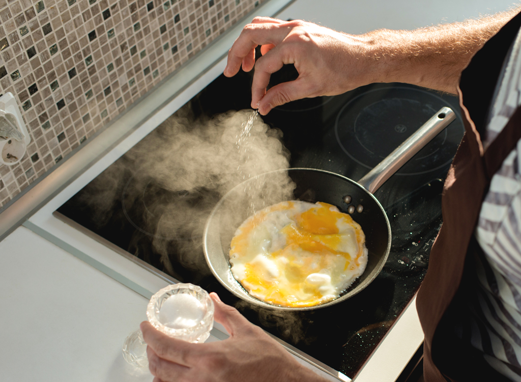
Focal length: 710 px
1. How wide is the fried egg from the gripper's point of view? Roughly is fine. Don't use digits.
Eighteen centimetres
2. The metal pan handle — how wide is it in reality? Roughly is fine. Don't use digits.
Two centimetres
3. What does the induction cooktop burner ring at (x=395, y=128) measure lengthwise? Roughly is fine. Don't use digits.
Nineteen centimetres
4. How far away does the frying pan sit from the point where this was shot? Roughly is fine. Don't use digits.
Ninety-eight centimetres
